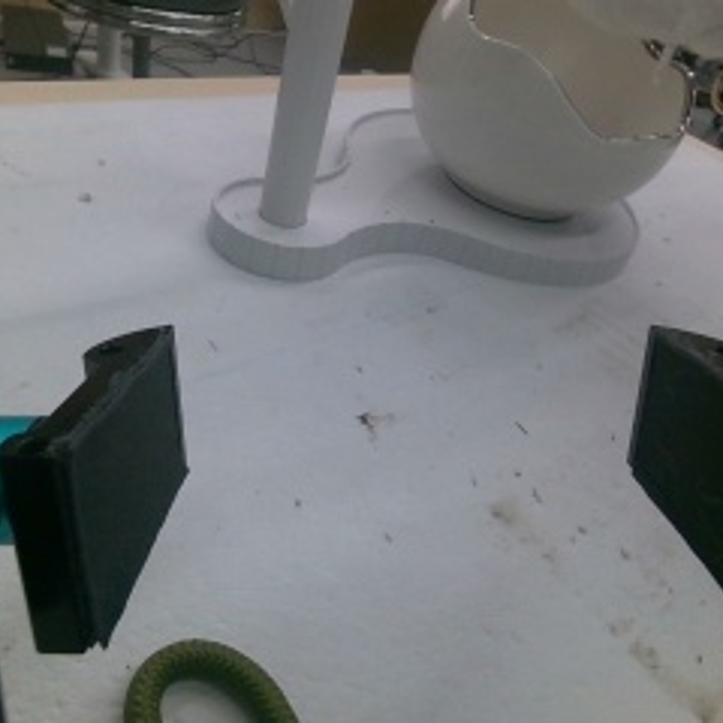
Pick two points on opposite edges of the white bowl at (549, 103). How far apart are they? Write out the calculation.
Real size ≈ 12.2 cm
Edge pixels: (421, 49), (658, 167)
Apparent size = √((658 - 421)² + (167 - 49)²) = 265 px
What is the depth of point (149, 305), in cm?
23.0
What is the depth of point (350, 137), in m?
0.360
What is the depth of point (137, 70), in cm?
113.5
